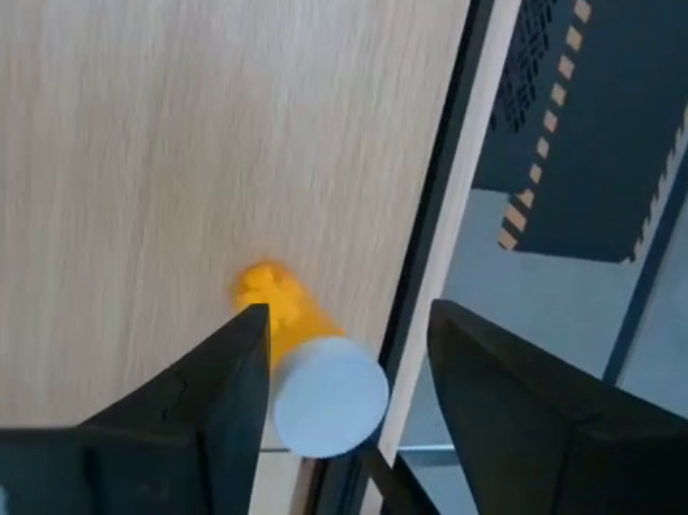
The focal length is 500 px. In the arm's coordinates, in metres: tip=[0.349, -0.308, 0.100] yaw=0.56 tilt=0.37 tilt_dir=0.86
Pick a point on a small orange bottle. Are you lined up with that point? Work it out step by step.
Small orange bottle: at (304, 363)
Spot straight below the gripper: (282, 263)
Gap right in the picture ≈ -0.013 m, after correcting for the viewing angle (in raw pixels, the point is right of the landing spot)
Gap up in the picture ≈ -0.005 m
Picture right, in the arm's axes = (cos(yaw), sin(yaw)) = (cos(0.56), sin(0.56)) = (0.847, 0.531)
Picture up, in the arm's axes = (-sin(yaw), cos(yaw)) = (-0.531, 0.847)
Move = gap right × picture right + gap up × picture up = -0.013 × (0.847, 0.531) + (-0.005) × (-0.531, 0.847) = (-0.008, -0.011) m
New position = tip + move = (0.349, -0.308) + (-0.008, -0.011) = (0.341, -0.319) m
Distance to move = √((-0.008)² + (-0.011)²) = 0.014 m
Lined up (within 0.02 m)? 0.014 < 0.02, so yes
